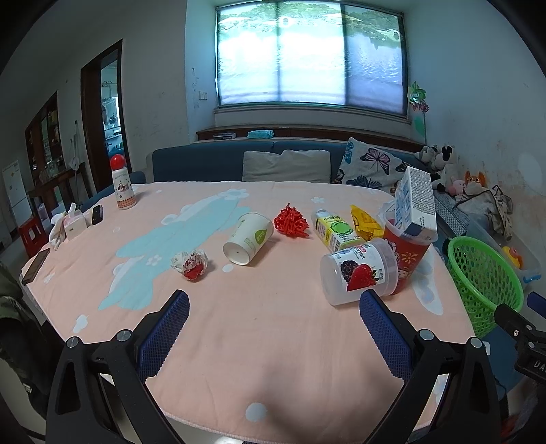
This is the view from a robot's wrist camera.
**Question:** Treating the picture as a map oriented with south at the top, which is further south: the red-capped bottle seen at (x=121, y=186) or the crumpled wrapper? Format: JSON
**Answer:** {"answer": "the red-capped bottle"}

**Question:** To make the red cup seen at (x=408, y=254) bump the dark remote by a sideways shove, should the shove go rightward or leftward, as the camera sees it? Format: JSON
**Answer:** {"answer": "leftward"}

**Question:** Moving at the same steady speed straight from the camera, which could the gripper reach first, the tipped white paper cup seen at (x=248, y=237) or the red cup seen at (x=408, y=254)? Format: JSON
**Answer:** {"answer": "the red cup"}

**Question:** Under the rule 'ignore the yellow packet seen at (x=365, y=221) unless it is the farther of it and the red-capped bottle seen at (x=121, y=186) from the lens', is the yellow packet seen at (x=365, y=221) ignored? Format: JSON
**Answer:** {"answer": "yes"}

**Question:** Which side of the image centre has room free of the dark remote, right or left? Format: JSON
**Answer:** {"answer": "right"}

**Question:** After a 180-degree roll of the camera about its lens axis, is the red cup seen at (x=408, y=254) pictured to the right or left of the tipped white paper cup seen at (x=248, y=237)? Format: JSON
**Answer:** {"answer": "left"}

